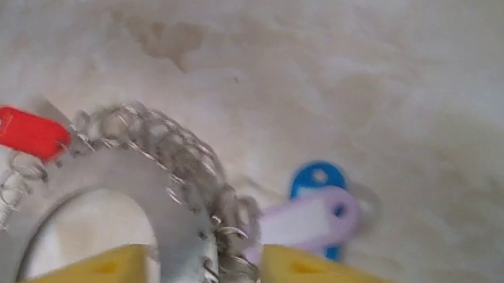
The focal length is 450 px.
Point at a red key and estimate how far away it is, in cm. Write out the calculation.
Pixel: (23, 131)
Endpoints: (19, 151), (32, 113)
Size in pixels = √((32 - 19)² + (151 - 113)²) = 40 px
Actual size ≈ 2.2 cm
Distance from the camera = focal length × actual size / size in pixels = 450 × 2.2 / 40 = 24.8 cm
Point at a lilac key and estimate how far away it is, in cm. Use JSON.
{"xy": [311, 218], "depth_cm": 17.6}
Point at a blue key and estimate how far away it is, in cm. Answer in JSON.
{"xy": [317, 179], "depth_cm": 18.2}
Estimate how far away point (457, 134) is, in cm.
16.7
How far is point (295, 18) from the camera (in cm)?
22.2
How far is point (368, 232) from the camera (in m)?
0.17
